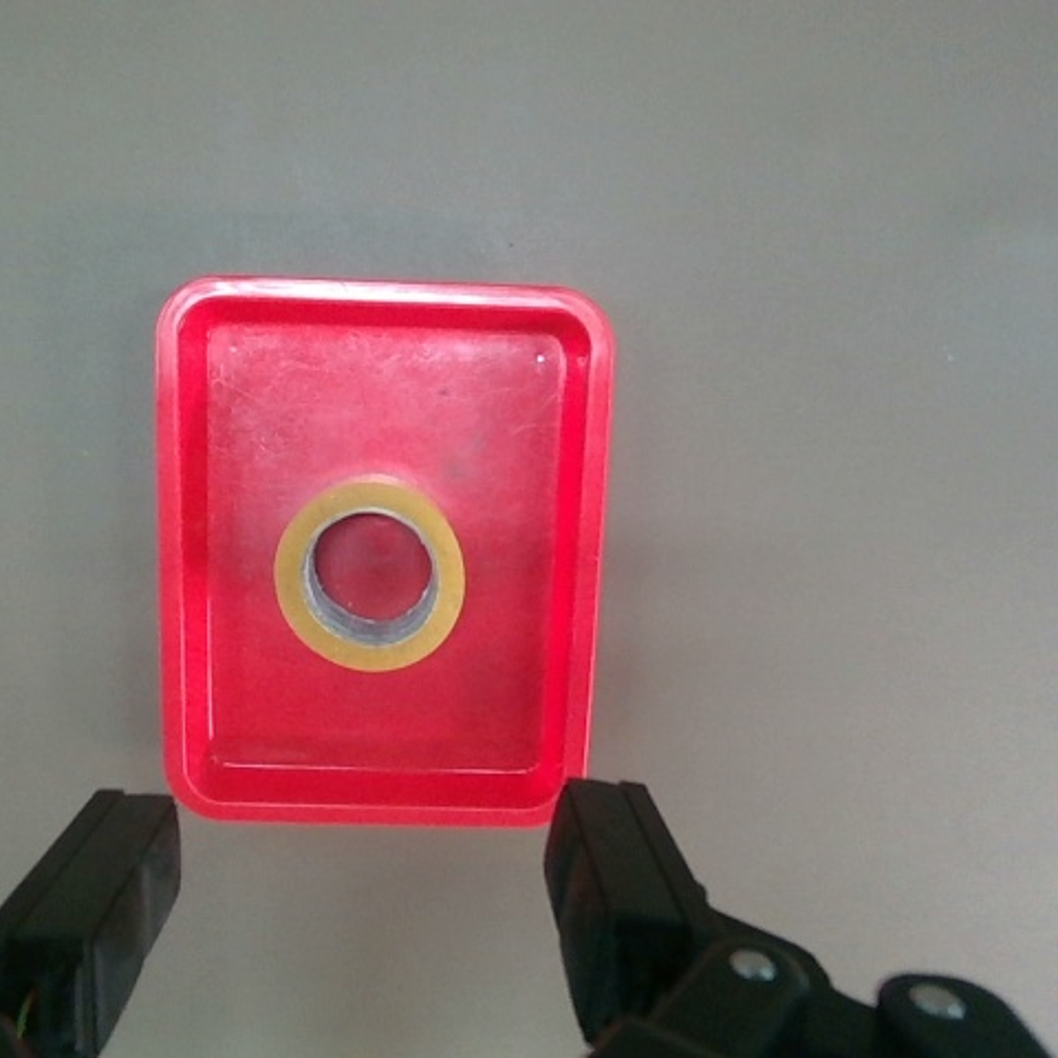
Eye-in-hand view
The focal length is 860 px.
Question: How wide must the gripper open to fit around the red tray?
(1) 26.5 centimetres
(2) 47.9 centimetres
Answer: 1

